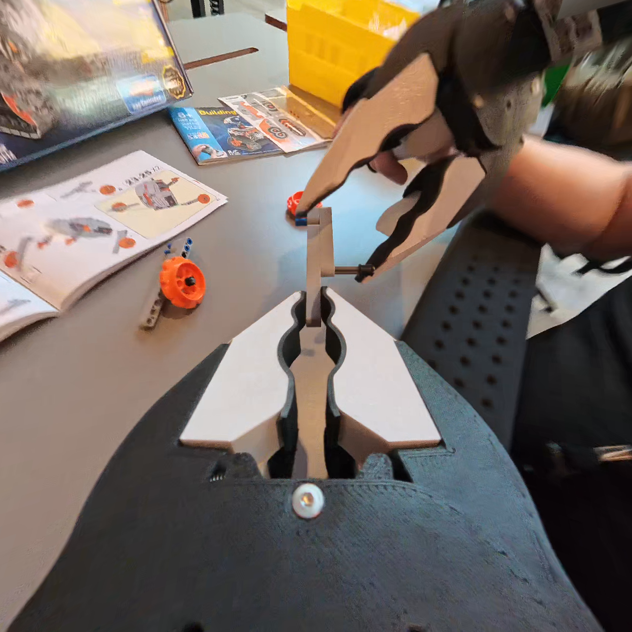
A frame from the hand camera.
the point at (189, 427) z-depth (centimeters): 6.7
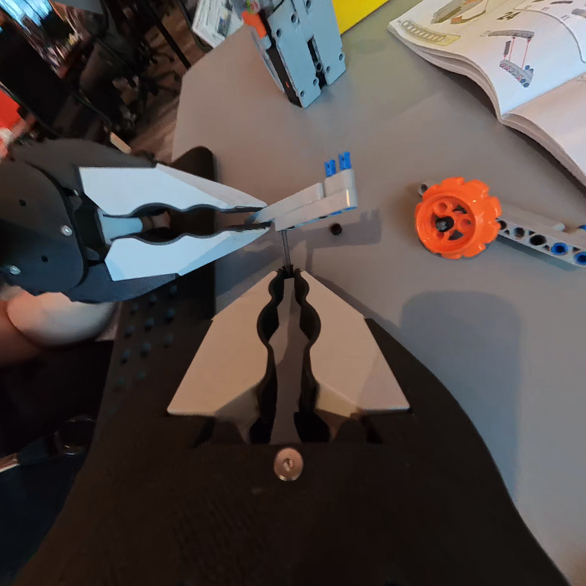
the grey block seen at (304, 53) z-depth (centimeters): 22.0
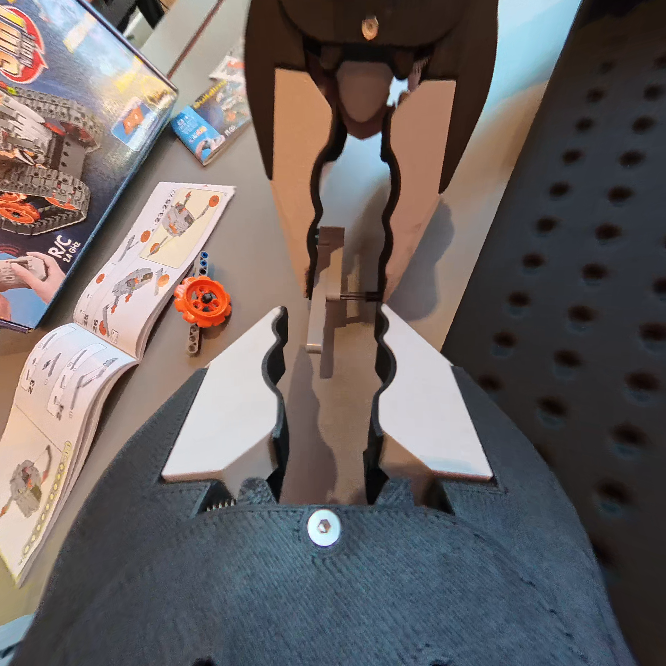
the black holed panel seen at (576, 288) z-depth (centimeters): 12.6
